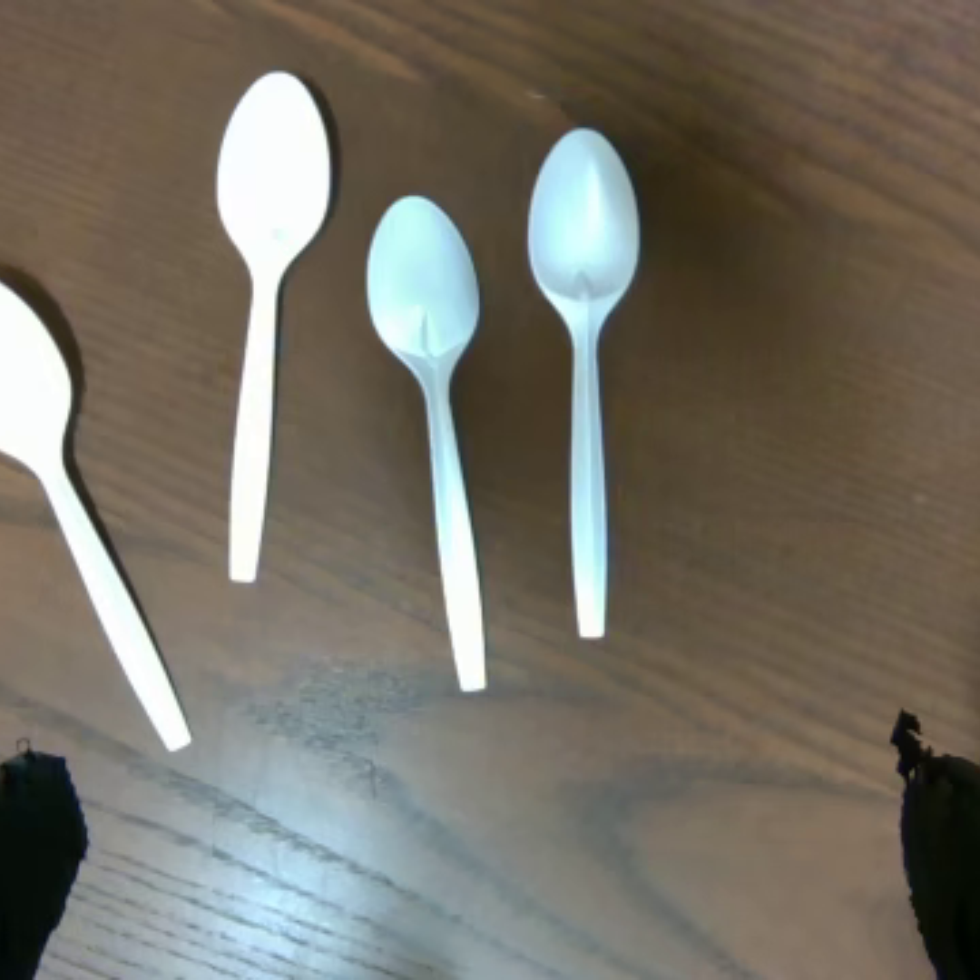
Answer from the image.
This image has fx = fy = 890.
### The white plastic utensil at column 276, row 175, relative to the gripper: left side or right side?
For the white plastic utensil at column 276, row 175, it's left.

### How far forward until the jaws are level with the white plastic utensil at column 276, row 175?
I'd say 242mm.

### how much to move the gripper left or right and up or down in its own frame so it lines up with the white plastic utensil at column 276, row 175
Move the gripper 69mm left and 37mm up.

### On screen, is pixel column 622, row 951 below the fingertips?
Yes.

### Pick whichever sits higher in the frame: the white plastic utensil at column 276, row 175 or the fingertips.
The white plastic utensil at column 276, row 175 is higher in the frame.

